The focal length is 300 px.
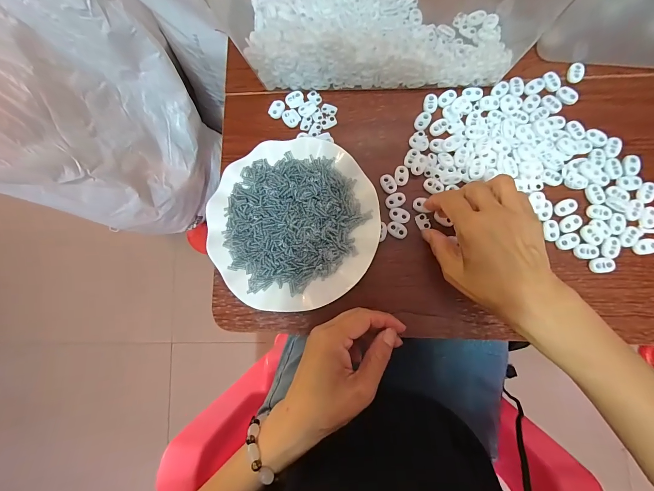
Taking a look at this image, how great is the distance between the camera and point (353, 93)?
36.2 cm

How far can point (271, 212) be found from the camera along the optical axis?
13.10 inches

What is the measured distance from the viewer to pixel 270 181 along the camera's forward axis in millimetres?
334

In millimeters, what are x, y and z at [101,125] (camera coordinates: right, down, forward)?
(-398, -212, 529)

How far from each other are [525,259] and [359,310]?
142 mm

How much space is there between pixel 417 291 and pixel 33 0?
2.217ft

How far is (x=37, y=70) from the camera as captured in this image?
1.423 feet

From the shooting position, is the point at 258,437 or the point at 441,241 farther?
the point at 441,241

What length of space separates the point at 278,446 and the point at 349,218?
221 mm

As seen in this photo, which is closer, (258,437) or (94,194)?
(258,437)

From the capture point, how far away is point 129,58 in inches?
21.23

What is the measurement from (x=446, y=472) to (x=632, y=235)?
1.069 feet

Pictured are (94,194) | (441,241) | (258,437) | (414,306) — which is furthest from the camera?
(94,194)

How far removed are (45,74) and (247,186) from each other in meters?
0.392

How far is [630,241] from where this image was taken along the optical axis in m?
0.303

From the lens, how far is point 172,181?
0.635 meters

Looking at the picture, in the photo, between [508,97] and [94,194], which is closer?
[508,97]

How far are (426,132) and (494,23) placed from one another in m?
0.142

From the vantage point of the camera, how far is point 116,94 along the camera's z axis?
1.831ft

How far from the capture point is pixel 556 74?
1.089 feet

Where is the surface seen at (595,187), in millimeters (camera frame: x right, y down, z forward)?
(281, -61, 313)

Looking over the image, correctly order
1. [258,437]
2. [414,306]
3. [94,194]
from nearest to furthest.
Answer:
[258,437] → [414,306] → [94,194]

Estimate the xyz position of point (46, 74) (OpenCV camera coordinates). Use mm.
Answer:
(-419, -255, 446)
